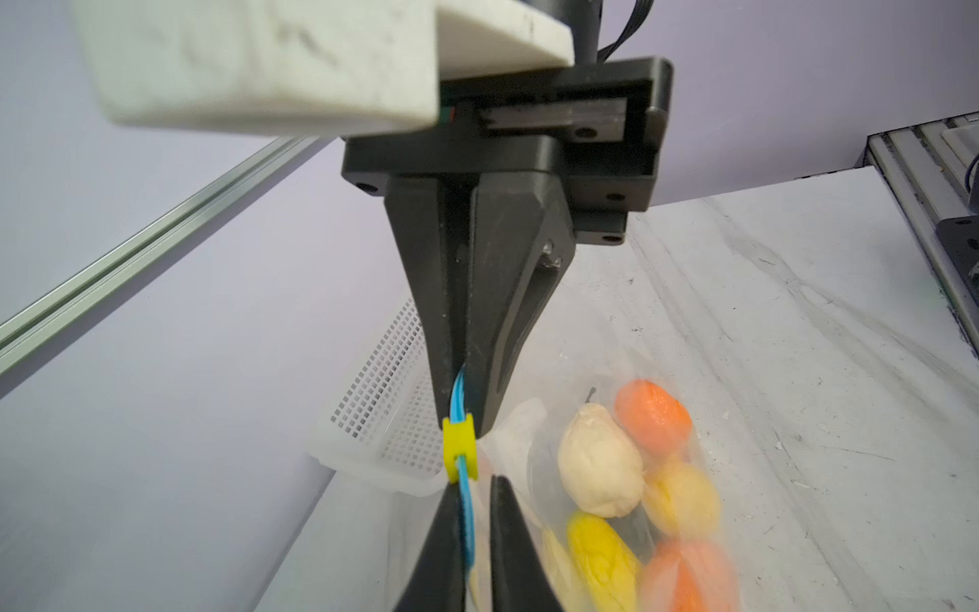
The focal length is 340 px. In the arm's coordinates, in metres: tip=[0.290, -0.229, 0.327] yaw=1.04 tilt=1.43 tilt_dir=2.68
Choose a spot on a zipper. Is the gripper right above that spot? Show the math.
Zipper: pixel (465, 509)
Going straight down, the gripper lands at: (477, 499)
Error right in the picture: about 0.002 m
Error up in the picture: about -0.007 m
Picture right, in the arm's axes = (cos(yaw), sin(yaw)) = (cos(1.04), sin(1.04)) = (0.506, 0.862)
Picture up, in the arm's axes = (-sin(yaw), cos(yaw)) = (-0.862, 0.506)
Move = error right * picture right + error up * picture up = 0.002 * (0.506, 0.862) + (-0.007) * (-0.862, 0.506) = (0.007, -0.002) m
Target = tip + move = (0.290, -0.229) + (0.007, -0.002) = (0.297, -0.231) m
Length of the move = sqrt(0.007^2 + (-0.002)^2) = 0.007 m
Lined up (within 0.02 m)? 0.007 < 0.02, so yes
